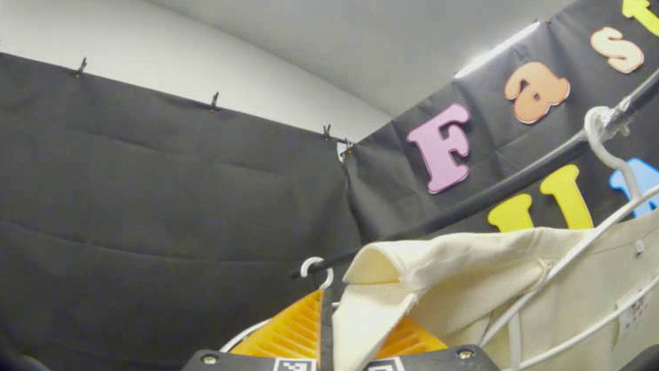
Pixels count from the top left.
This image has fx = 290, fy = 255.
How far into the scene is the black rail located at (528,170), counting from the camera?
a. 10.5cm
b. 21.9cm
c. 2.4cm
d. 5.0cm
b
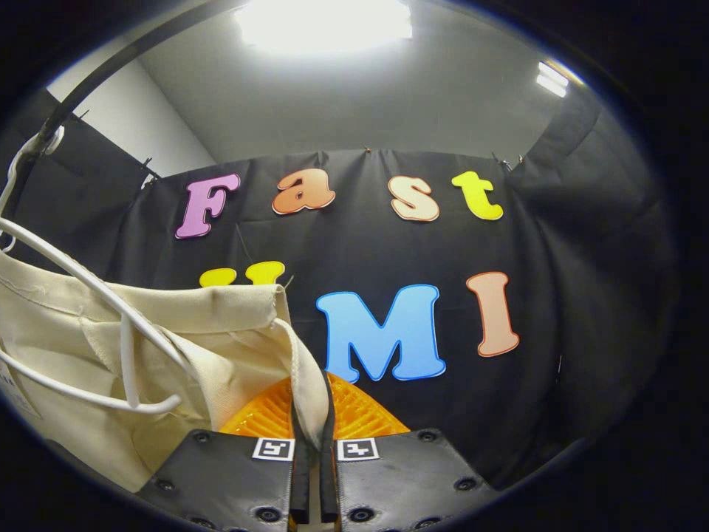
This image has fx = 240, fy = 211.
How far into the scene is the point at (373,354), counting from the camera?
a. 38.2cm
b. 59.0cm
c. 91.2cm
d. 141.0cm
b
